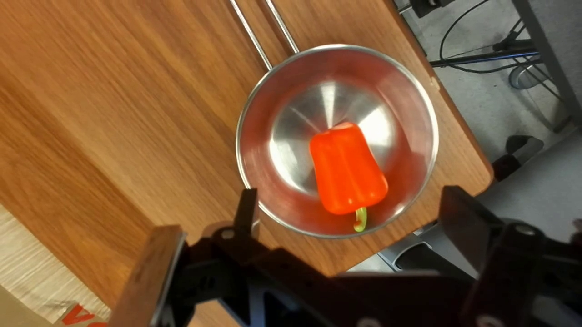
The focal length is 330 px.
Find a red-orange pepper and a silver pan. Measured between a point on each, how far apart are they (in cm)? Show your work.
Red-orange pepper: at (348, 170), depth ≈ 22.1 cm
Silver pan: at (257, 149), depth ≈ 25.1 cm
Gap across the image ≈ 6.5 cm
Depth gap = 25.1 - 22.1 = 3.0 cm
Distance = √(gap across the image² + depth gap²) = √(6.5² + 3.0²) = 7.2 cm
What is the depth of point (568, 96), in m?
0.245
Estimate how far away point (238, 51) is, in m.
0.240
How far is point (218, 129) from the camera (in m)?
0.263
